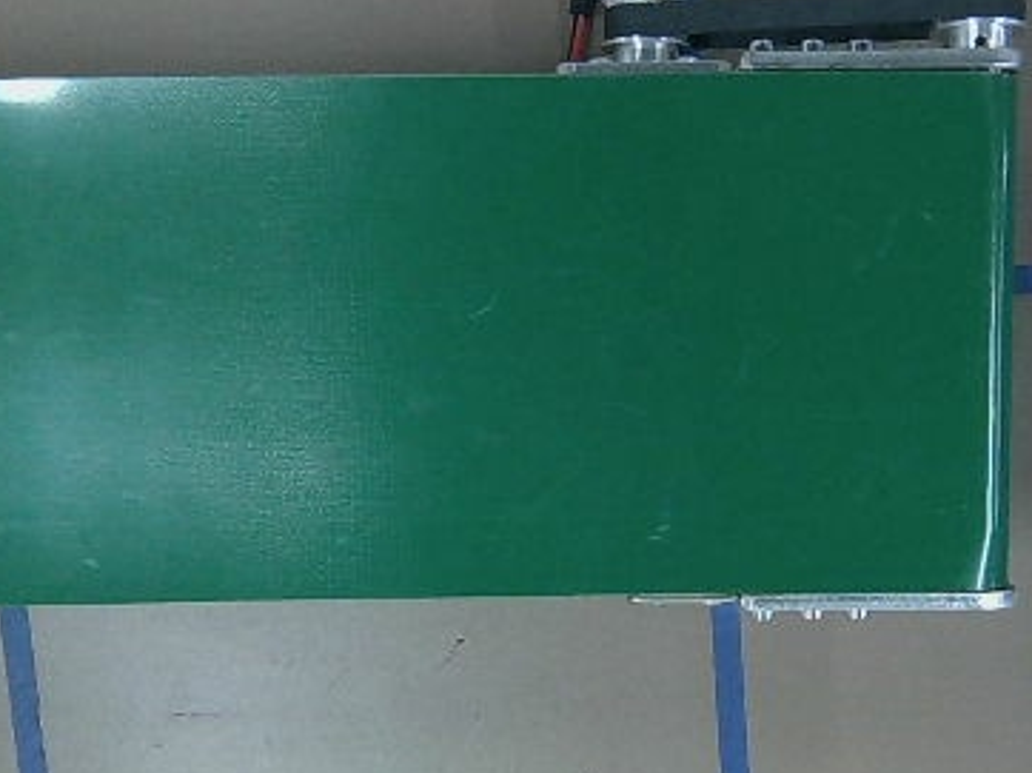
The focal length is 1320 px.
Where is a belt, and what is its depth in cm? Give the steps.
Pixel: (363, 329)
Endpoints: (374, 77), (378, 596)
Size in pixels = sqrt((378 - 374)**2 + (596 - 77)**2) = 519 px
Real size ~ 14.7 cm
Depth = focal length * real size / size in pixels = 1320 * 14.7 / 519 = 37.4 cm
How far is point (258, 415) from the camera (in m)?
0.377
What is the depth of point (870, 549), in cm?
38.4
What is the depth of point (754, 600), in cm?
38.9
